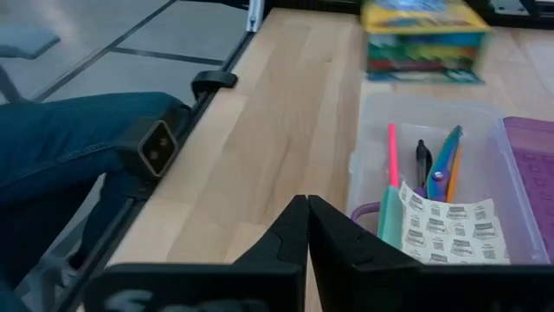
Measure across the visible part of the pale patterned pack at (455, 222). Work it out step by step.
True size ≈ 6.3 cm
Endpoints: (402, 222), (499, 222)
Apparent size = 499 − 402 = 97 px
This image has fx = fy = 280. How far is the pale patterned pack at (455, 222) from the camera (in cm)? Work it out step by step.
Depth = focal length × true size ÷ apparent size = 280 × 6.3 ÷ 97 = 18.2 cm
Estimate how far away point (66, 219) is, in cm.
67.1
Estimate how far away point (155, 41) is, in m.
2.186
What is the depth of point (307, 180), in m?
0.277
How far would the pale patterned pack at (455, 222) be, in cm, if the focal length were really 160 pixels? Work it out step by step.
Depth = focal length × true size ÷ apparent size = 160 × 6.3 ÷ 97 = 10.4 cm
